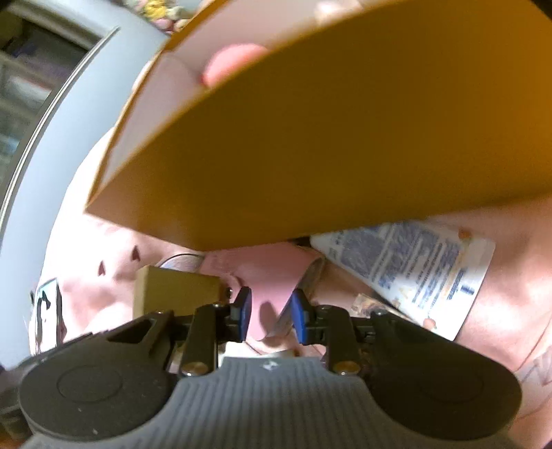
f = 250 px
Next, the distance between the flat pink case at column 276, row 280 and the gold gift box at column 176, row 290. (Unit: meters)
0.071 m
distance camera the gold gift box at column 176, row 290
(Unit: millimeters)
166 mm
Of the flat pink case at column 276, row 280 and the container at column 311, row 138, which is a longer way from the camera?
The flat pink case
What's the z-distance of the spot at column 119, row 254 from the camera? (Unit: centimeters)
20.7 cm
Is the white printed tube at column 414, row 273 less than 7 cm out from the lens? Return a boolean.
False
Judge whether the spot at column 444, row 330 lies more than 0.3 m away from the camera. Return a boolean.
False
